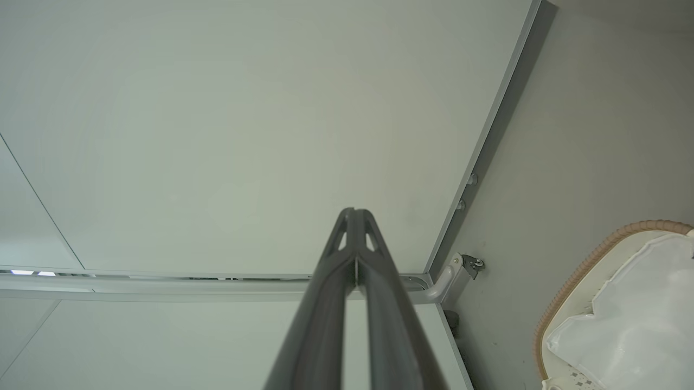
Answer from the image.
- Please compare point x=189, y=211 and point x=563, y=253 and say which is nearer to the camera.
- point x=563, y=253
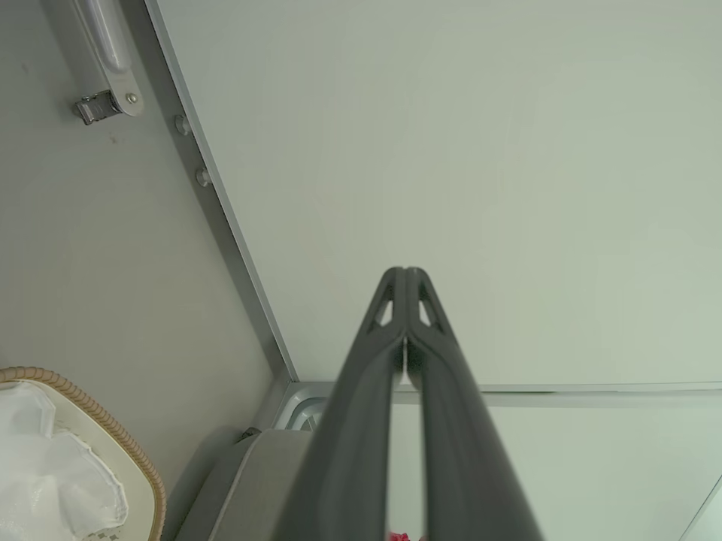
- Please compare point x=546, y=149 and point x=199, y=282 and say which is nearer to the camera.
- point x=546, y=149
